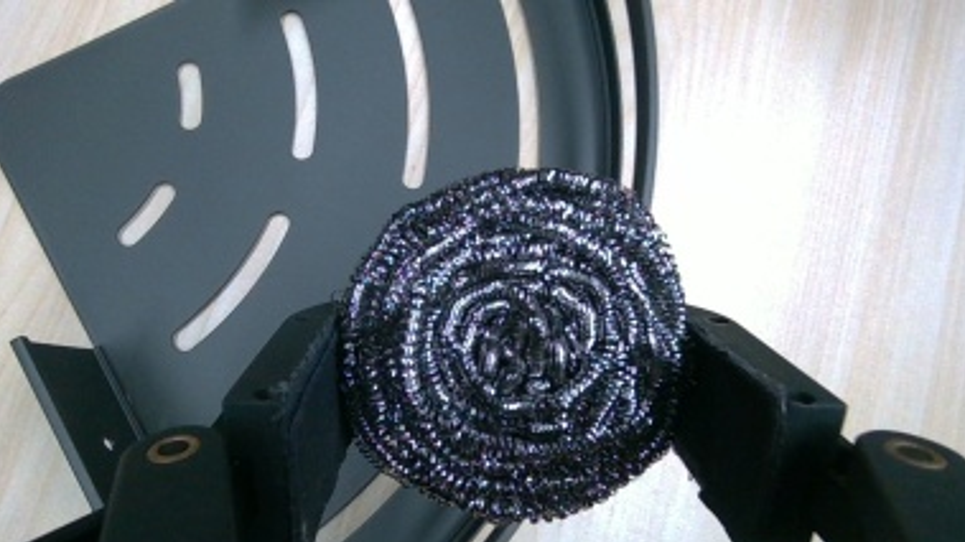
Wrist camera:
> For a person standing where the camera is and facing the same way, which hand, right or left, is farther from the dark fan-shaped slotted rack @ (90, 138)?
right
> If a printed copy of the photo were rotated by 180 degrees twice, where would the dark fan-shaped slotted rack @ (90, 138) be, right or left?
left
